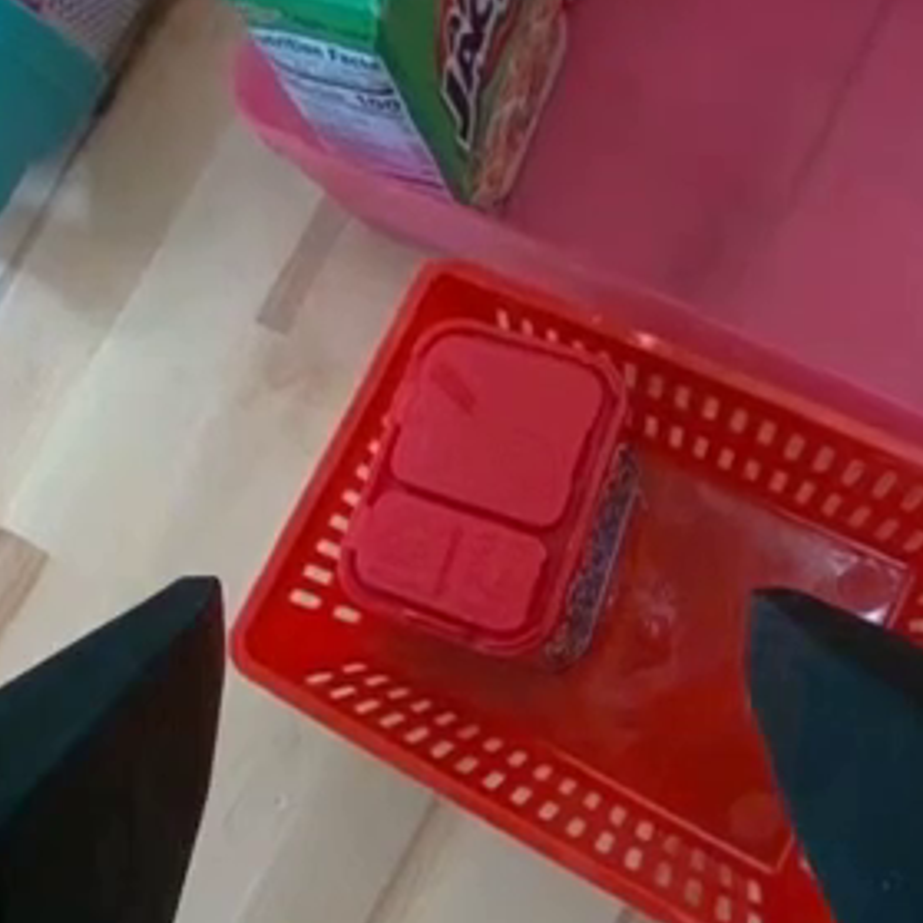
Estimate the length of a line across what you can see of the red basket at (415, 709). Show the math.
Actual size ≈ 11.2 cm
Opposite edges: (527, 845), (764, 382)
Size in pixels = sqrt((764 - 527)^2 + (845 - 382)^2) = 520 px
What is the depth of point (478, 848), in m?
0.28
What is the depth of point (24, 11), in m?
0.31
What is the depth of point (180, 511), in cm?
33.0
